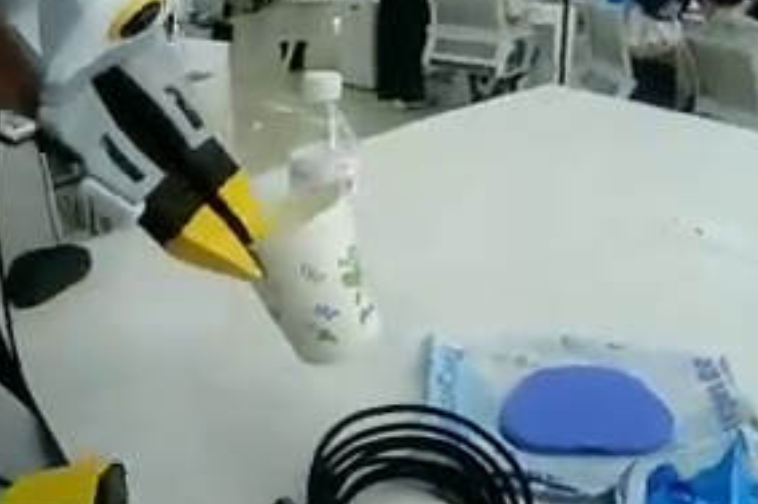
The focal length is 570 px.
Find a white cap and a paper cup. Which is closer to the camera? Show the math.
White cap: pixel (320, 84), depth ~ 43.3 cm
Paper cup: pixel (314, 290), depth ~ 27.8 cm
Compare the depths: 27.8 < 43.3
Closer: paper cup
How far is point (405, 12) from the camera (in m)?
3.589
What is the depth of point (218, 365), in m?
0.378
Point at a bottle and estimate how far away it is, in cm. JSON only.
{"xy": [325, 164], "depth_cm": 44.5}
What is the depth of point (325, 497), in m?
0.259
